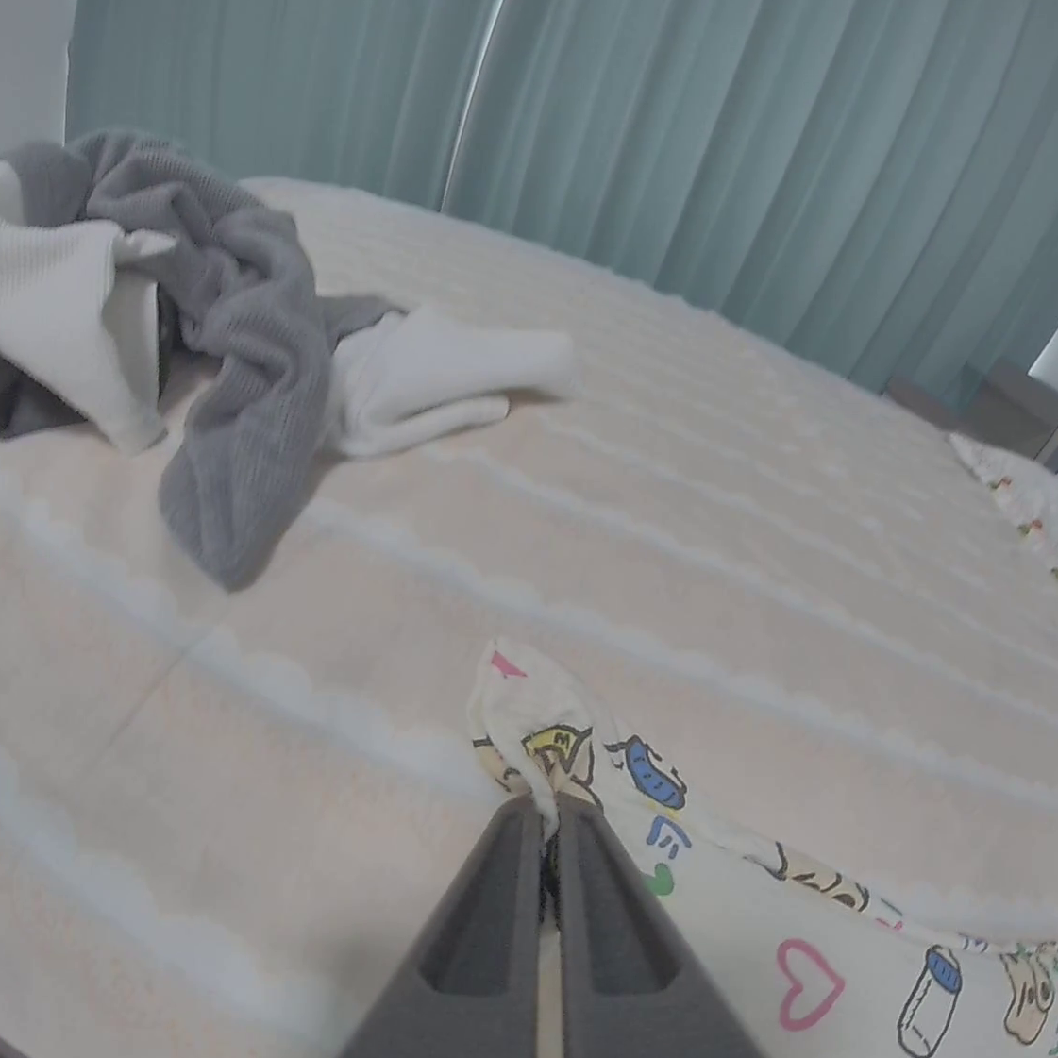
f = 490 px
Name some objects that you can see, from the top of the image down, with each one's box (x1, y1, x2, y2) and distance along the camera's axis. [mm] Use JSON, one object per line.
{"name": "dark gray garment", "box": [4, 131, 393, 589], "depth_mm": 209}
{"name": "white garment", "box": [327, 308, 579, 458], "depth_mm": 252}

